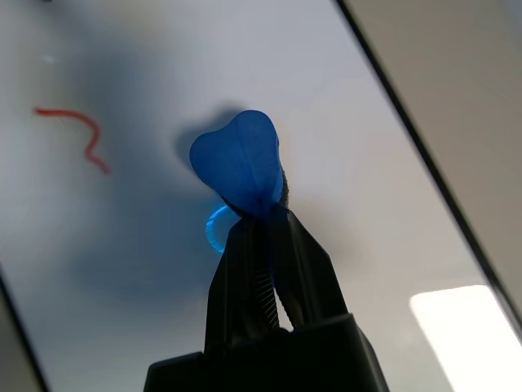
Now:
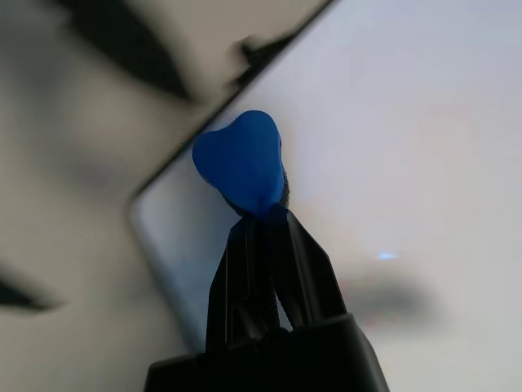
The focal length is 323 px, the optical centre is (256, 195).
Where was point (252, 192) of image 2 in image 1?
moved
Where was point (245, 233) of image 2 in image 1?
on the gripper
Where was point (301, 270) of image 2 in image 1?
on the gripper
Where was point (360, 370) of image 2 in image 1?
on the gripper
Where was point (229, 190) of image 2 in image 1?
moved
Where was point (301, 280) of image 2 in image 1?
on the gripper
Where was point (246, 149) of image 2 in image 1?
moved
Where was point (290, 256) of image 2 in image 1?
on the gripper
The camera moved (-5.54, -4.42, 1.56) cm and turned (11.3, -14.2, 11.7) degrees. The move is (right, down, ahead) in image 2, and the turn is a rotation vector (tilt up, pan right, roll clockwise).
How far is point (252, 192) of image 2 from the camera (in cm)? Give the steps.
Same point in image 1: it moved, so can't triangulate
Estimated depth: about 12.4 cm
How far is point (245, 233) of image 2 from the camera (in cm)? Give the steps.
Same point in image 1: it moves with the camera, so can't triangulate
Estimated depth: about 11.2 cm
